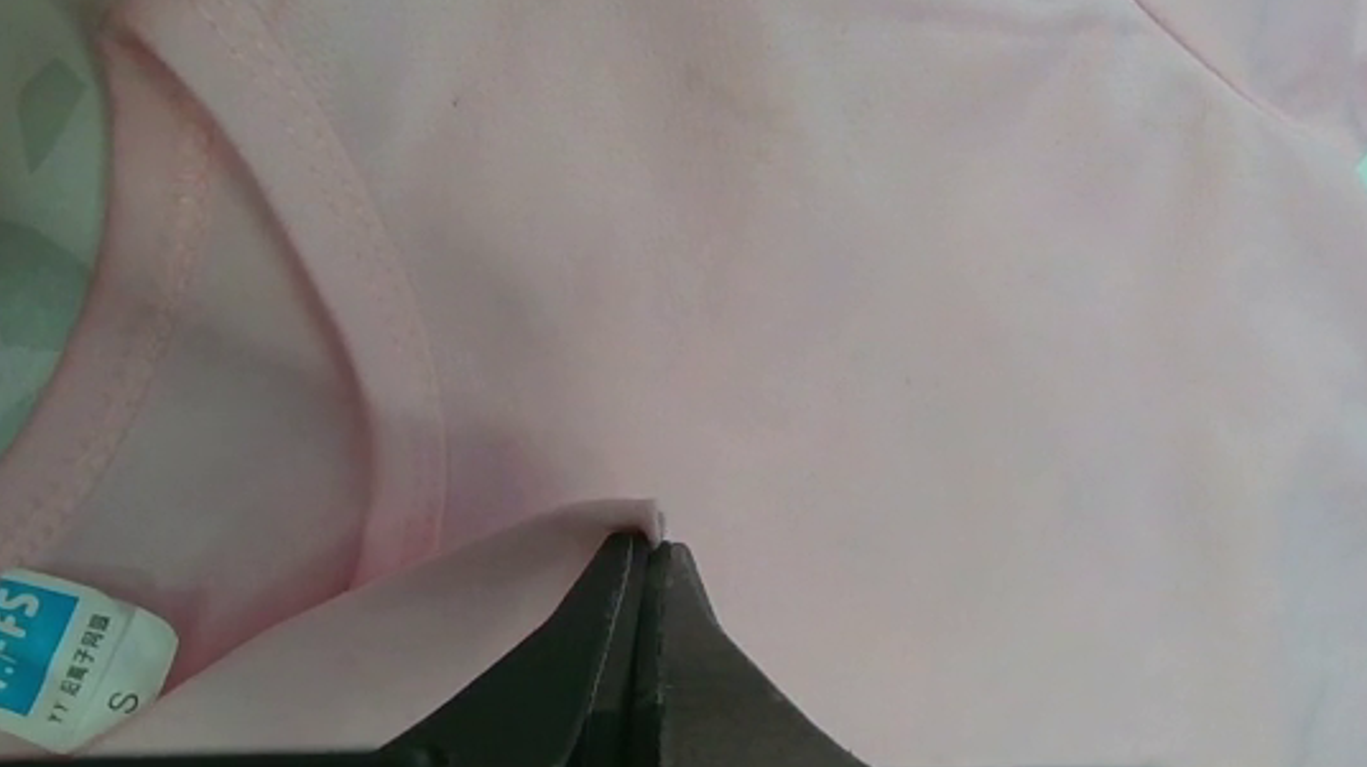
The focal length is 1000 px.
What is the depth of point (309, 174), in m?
0.151
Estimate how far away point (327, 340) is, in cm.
15.8
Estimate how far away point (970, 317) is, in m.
0.210
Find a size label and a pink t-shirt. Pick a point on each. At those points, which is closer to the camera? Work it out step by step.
Size label: at (54, 661), depth ≈ 14.2 cm
Pink t-shirt: at (825, 164), depth ≈ 18.6 cm
Comparison: 14.2 < 18.6
Closer: size label
